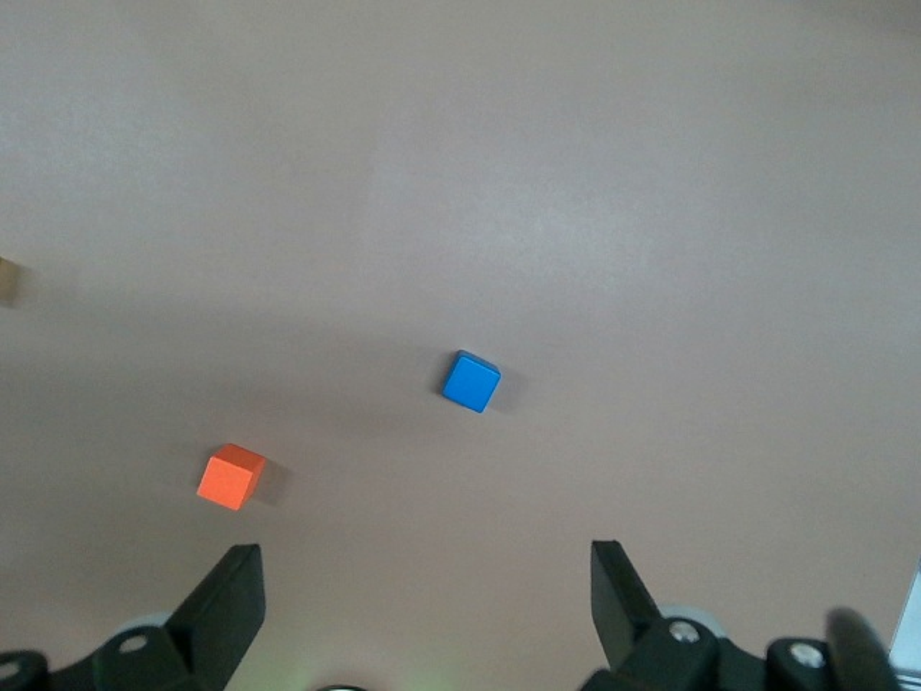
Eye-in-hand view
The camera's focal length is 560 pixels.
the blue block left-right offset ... 2 cm to the right
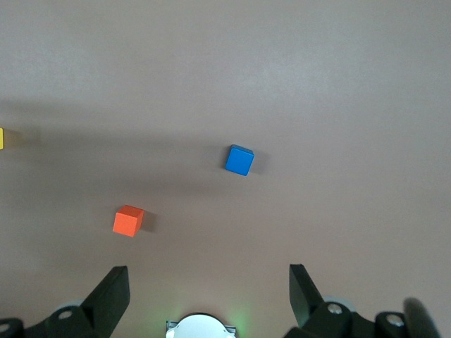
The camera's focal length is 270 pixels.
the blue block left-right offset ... 4 cm to the right
